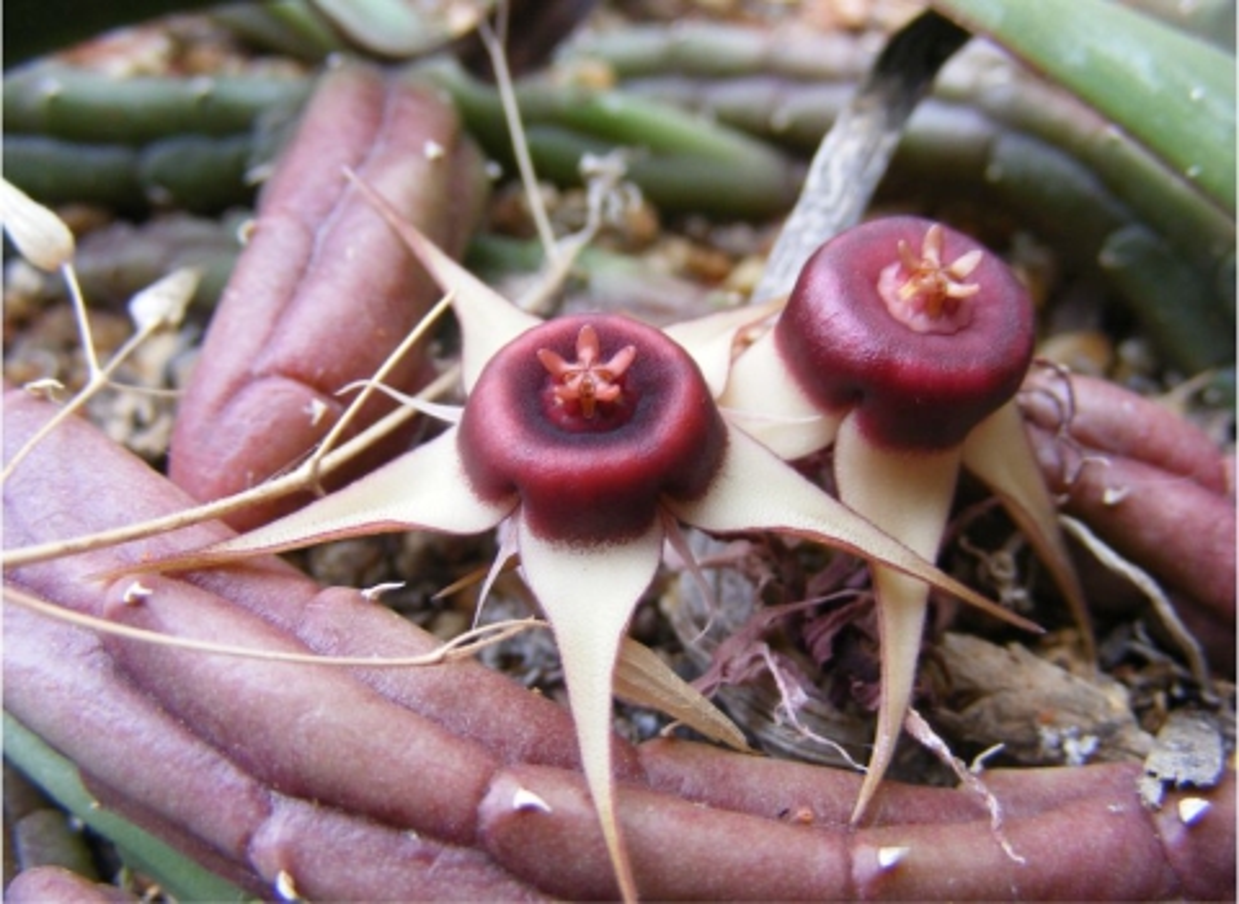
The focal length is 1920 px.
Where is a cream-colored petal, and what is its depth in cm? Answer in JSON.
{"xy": [896, 595], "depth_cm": 11.0}
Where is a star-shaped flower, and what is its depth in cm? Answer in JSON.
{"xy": [902, 409], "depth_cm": 11.1}
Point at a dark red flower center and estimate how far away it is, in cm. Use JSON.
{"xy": [592, 427], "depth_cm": 10.7}
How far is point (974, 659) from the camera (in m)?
0.125
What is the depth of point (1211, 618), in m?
0.128
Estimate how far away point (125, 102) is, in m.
0.162
